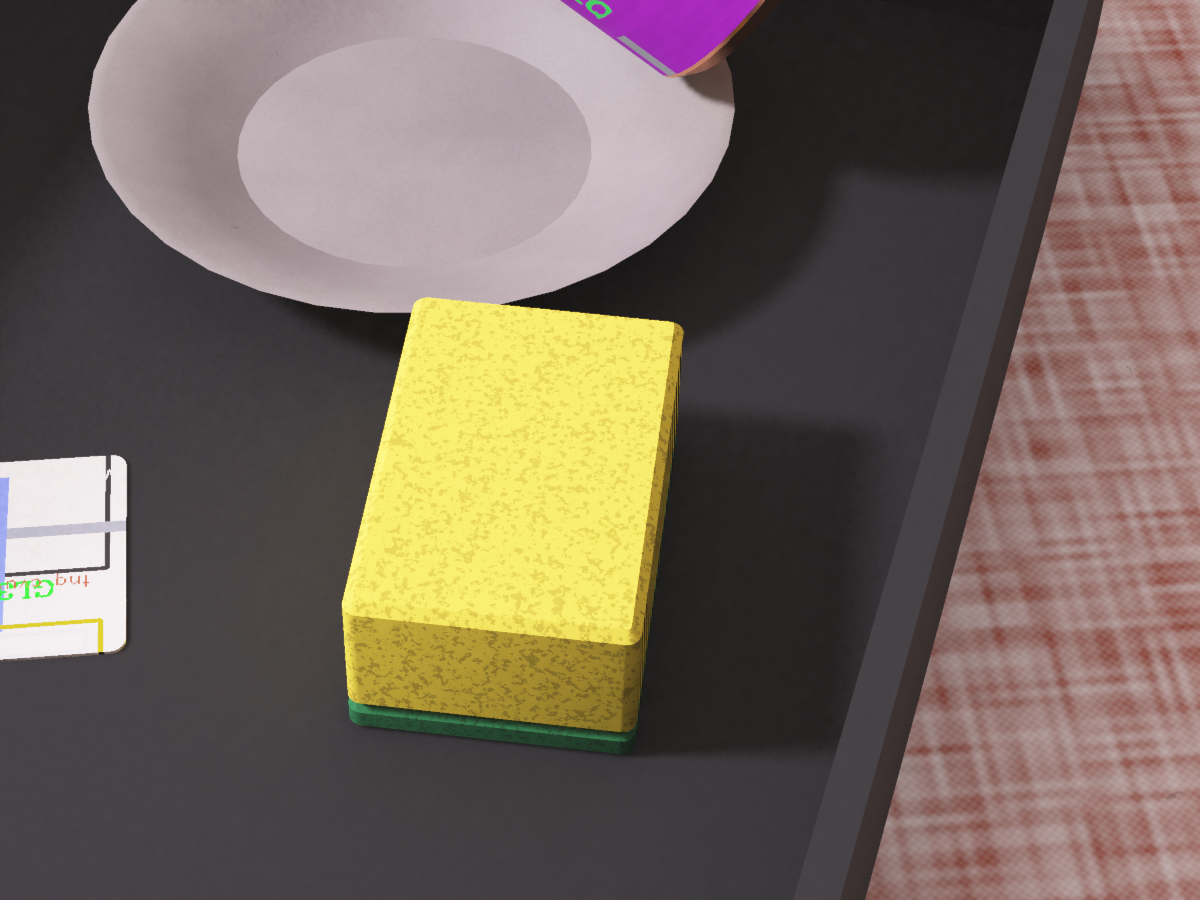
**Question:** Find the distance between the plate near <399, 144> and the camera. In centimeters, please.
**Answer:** 64.0 centimetres

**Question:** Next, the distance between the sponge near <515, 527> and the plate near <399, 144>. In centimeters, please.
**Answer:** 15.7 centimetres

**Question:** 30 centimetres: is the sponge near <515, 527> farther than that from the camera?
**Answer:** Yep

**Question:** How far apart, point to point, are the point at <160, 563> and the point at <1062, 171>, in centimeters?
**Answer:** 24.3 centimetres

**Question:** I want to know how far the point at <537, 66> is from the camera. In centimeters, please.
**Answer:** 66.2 centimetres

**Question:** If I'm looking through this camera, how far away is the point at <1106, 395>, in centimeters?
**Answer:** 59.9 centimetres

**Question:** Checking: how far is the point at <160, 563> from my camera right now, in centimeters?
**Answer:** 55.4 centimetres

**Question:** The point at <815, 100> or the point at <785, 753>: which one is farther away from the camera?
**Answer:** The point at <815, 100>

